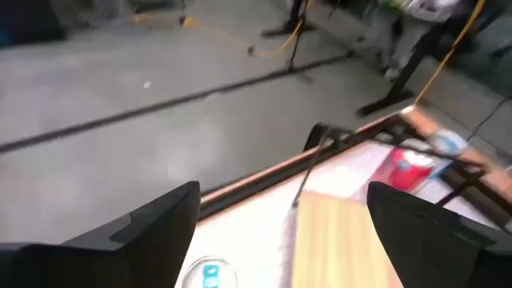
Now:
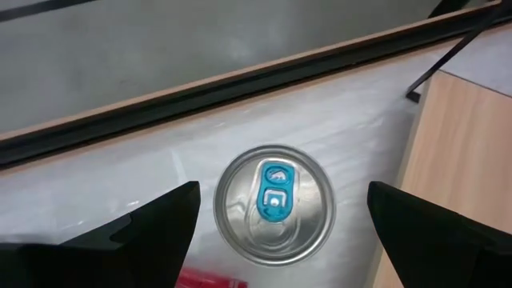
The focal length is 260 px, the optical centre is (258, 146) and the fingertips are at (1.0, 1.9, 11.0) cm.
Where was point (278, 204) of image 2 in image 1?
[212, 286]
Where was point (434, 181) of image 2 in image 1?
[311, 265]
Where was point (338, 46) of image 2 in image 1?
[246, 181]
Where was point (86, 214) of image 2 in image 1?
out of view
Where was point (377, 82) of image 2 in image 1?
[274, 199]
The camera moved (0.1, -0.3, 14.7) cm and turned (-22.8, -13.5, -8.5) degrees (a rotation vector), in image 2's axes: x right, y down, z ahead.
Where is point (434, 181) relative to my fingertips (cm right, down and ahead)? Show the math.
Match in image 1: (311, 265)
Lens distortion: small
Corrected for the turn = (311, 265) rotated by (22.8, 13.5, 8.5) degrees = (360, 169)
Disparity in x = 360 - 434 = -74 px
Pixels from centre = 360 - 258 = 102 px
Depth = (focal length × move right - pixels from centre × move ahead) / disparity = (260 × 0.1 - 102 × 14.7) / (-74) = (26 - 1499.4) / (-74) = -1473.4 / (-74) = 19.9 cm
Right of the camera ≈ 13.7 cm
Down from the camera ≈ 2.7 cm
Offset = (right, down, depth) - fingertips = (13.7, 2.7, 19.9) - (1.0, 1.9, 11.0) = (12.7, 0.8, 8.9) cm
Between the fingers? no
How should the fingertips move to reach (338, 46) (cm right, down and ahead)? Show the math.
Match in image 1: (246, 181)
Lens distortion: small
Corrected for the turn = (246, 181) rotated by (22.8, 13.5, 8.5) degrees = (312, 78)
Disparity in y = 78 - 46 = 32 px
Pixels from centre = 78 - 146 = -68 px
Depth = (focal length × move down - pixels from centre × move ahead) / disparity = (260 × (-0.3) - (-68) × 14.7) / 32 = (-78 - (-999.6)) / 32 = 921.6 / 32 = 28.8 cm
Right of the camera = (x - centre x) × depth / focal length = (338 - 258) × 28.8 / 260 = 8.9 cm
Down from the camera = (y - centre y) × depth / focal length = (46 - 146) × 28.8 / 260 = -11.1 cm
Offset = (right, down, depth) - fingertips = (8.9, -11.1, 28.8) - (1.0, 1.9, 11.0) = (7.9, -13.0, 17.8) cm
Between the fingers? no
